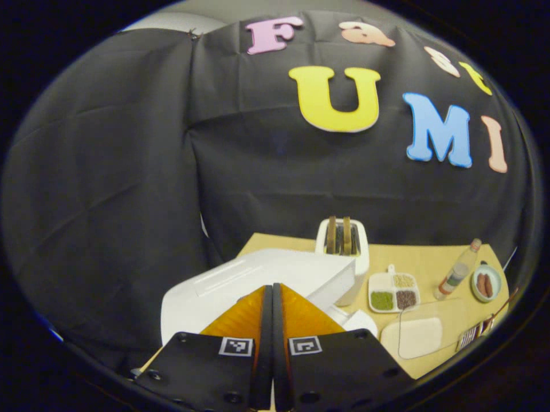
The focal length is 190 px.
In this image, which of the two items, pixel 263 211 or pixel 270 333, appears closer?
pixel 270 333

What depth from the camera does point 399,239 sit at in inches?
26.50

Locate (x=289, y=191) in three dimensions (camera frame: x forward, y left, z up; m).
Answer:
(0.725, -0.059, 0.066)

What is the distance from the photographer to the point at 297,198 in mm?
732

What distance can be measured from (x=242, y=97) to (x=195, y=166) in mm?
421

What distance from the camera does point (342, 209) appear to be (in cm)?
69.7

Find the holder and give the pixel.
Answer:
(475,336)

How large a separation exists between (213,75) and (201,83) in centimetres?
7.3

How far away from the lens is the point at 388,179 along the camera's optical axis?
0.586 m

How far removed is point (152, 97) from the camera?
0.504 meters

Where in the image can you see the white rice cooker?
(223, 292)

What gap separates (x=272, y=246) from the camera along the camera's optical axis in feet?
2.399

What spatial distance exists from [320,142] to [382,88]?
35.2cm

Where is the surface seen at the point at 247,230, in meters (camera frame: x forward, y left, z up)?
(0.878, 0.136, -0.135)

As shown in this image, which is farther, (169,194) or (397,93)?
(169,194)

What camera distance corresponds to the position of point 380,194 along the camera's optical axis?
62.3cm

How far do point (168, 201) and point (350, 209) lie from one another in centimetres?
76.7

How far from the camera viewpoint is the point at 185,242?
2.603 feet

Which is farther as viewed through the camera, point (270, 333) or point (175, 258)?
point (175, 258)

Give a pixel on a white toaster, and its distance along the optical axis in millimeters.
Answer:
[344, 243], 427 millimeters
